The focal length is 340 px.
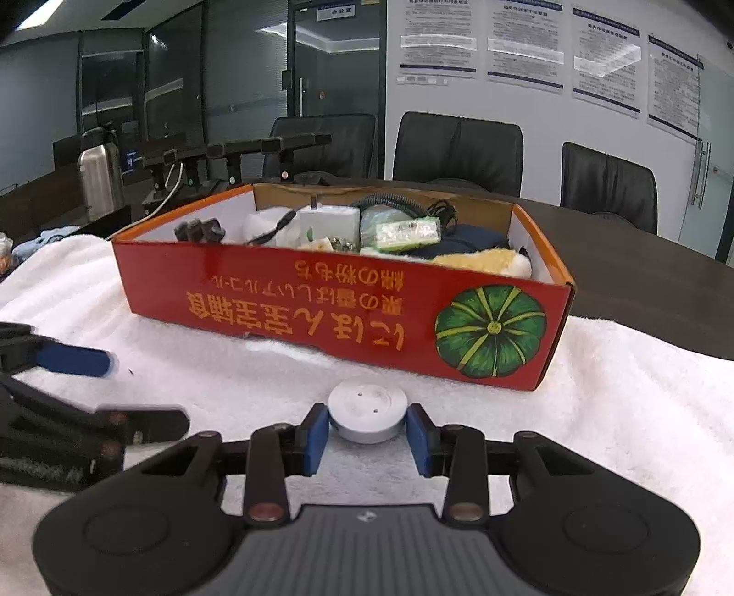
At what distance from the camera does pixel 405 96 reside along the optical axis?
87.81 inches

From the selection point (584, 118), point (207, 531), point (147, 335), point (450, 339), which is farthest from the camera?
point (584, 118)

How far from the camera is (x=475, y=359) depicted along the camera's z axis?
18.1cm

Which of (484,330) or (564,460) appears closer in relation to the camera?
(564,460)

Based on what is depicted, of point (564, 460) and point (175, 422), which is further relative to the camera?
point (175, 422)

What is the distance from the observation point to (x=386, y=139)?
97.58 inches

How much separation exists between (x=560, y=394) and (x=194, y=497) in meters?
0.200

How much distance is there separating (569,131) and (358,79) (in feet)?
5.729

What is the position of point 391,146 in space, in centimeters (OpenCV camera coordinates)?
(18.3, -150.6, 249.9)

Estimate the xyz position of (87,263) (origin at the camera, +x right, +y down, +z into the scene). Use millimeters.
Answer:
(-403, -96, 358)

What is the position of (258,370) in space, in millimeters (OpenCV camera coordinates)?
(-68, 25, 202)

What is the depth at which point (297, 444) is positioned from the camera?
9.5 cm

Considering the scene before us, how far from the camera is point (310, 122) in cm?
125.5

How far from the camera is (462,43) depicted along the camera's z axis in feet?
5.992

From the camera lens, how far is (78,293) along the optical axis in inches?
11.38

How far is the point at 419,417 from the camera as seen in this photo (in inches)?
4.56

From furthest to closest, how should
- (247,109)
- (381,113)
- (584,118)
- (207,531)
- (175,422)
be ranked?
(247,109) → (381,113) → (584,118) → (175,422) → (207,531)

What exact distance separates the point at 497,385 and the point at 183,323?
22.4 centimetres

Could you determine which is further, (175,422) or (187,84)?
(187,84)

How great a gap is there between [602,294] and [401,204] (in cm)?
24.0

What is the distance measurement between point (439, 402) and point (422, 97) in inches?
109.09

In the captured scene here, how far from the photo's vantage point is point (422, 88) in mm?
2150

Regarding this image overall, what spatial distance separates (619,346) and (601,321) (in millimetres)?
37
